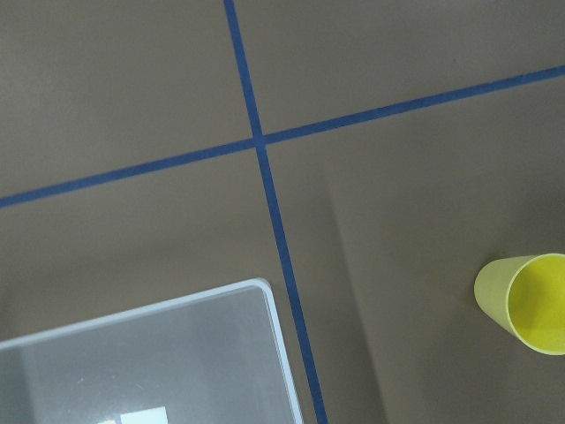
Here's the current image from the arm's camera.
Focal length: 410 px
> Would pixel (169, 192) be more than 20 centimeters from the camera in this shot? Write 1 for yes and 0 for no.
1
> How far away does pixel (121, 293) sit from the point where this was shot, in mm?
~402 millimeters.
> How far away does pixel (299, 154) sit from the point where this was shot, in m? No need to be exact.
~0.40 meters.
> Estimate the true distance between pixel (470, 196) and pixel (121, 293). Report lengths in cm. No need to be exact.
~35 centimeters.
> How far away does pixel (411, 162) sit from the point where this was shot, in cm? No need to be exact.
~40 centimeters.
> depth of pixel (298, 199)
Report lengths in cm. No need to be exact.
~40 centimeters.
